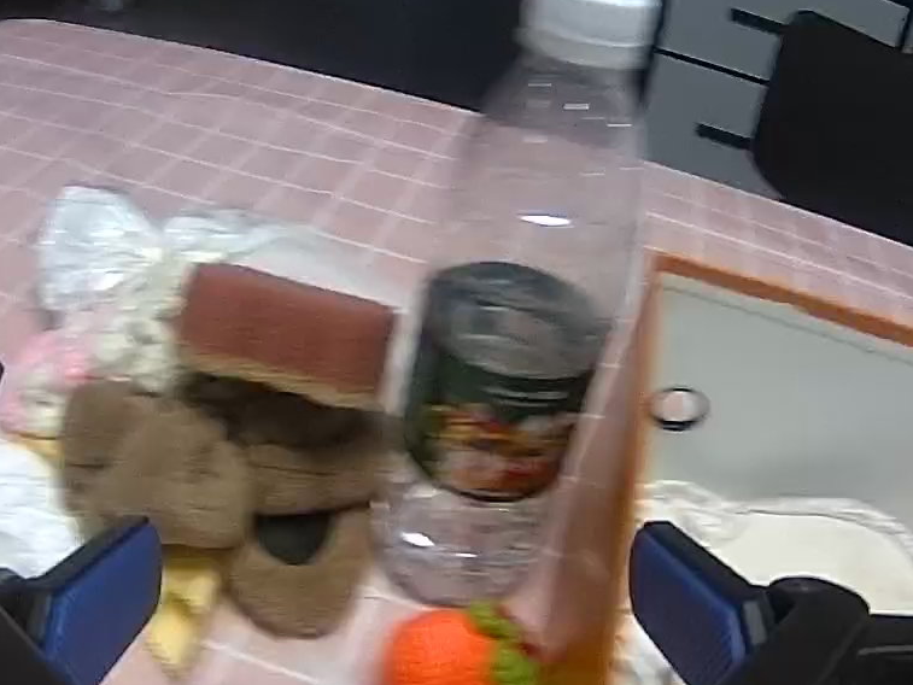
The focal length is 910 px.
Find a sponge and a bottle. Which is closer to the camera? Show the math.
Sponge: pixel (285, 332), depth ~ 27.4 cm
Bottle: pixel (533, 290), depth ~ 24.3 cm
Depths: 24.3 < 27.4
Answer: bottle
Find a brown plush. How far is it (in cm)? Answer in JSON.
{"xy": [220, 482], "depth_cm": 28.2}
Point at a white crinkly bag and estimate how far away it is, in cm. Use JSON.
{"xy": [134, 253], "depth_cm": 40.6}
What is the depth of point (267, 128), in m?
0.628
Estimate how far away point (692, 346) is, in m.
0.344
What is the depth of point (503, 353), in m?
0.254
